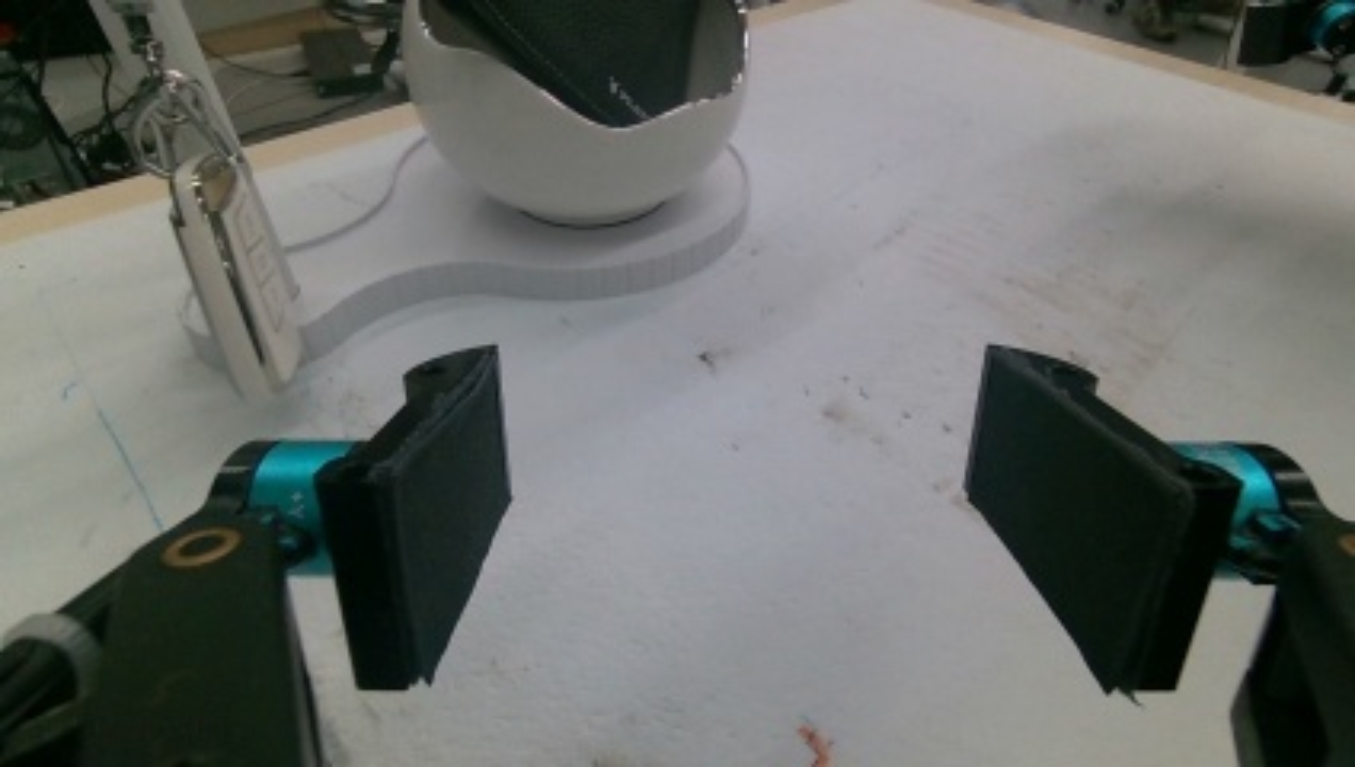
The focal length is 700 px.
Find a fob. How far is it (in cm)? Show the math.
Position in the image: (218, 215)
Edge pixels: (194, 156), (283, 386)
Apparent size = √((283 − 194)² + (386 − 156)²) = 247 px
Physical size ≈ 7.3 cm
Depth = focal length × physical size / apparent size = 700 × 7.3 / 247 = 20.7 cm
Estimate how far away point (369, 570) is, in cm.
7.1
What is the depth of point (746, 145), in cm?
38.9
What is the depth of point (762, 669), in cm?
17.6
